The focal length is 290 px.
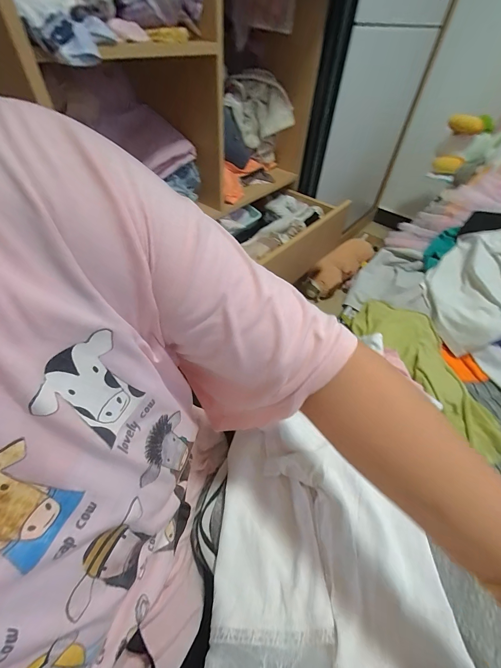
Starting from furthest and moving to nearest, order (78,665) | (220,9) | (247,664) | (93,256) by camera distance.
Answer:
(220,9) → (247,664) → (78,665) → (93,256)

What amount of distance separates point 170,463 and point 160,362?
0.283ft

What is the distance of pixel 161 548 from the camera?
271 millimetres

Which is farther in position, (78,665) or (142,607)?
(142,607)

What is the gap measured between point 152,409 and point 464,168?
142.7 centimetres

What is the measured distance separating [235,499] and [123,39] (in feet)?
2.546

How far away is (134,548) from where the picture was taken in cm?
23.2

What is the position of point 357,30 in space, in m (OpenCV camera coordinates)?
(0.331, -0.937, 0.889)

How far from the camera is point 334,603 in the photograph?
0.300 metres

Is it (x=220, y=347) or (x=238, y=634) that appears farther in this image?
(x=238, y=634)

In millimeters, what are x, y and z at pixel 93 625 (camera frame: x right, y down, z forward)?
(-108, 200, 198)

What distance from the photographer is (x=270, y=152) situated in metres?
1.093

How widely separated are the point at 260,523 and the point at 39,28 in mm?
728

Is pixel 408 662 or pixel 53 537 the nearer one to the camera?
pixel 53 537

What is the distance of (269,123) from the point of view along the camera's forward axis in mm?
1024

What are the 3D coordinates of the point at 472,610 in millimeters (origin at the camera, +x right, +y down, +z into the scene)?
(243, 302, 315)

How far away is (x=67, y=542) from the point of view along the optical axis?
0.575 ft

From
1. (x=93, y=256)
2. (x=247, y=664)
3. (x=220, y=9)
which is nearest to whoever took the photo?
(x=93, y=256)

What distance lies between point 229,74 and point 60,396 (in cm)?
117.6

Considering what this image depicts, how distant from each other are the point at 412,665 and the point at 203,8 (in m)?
1.079

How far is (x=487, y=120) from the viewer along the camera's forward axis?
1.136 metres

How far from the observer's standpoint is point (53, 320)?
0.517 ft

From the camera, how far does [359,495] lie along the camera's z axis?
37.9 cm
